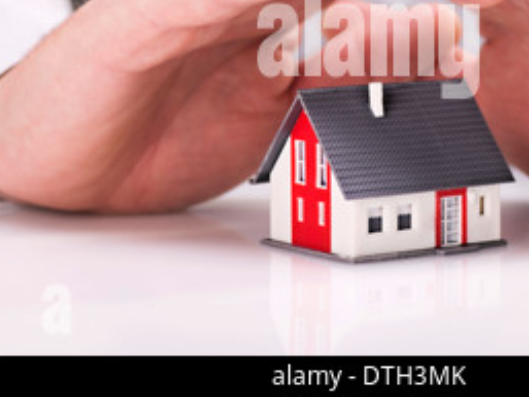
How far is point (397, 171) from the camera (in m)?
0.93
